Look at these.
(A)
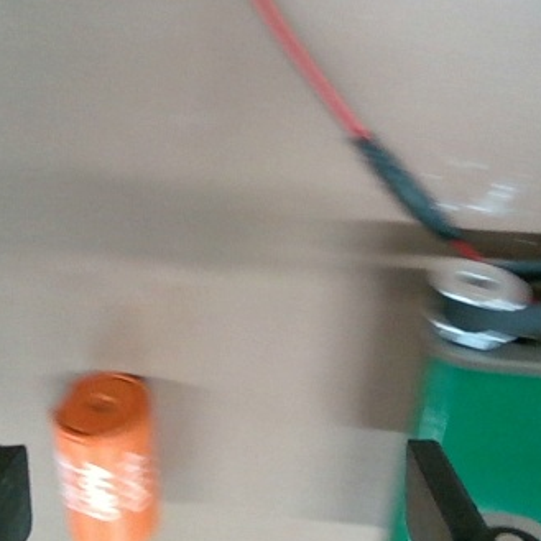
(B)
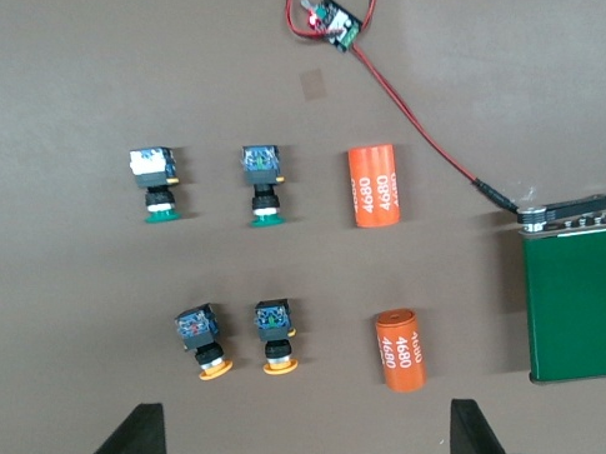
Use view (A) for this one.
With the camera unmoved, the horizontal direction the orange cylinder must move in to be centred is right.
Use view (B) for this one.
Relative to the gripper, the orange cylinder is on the right.
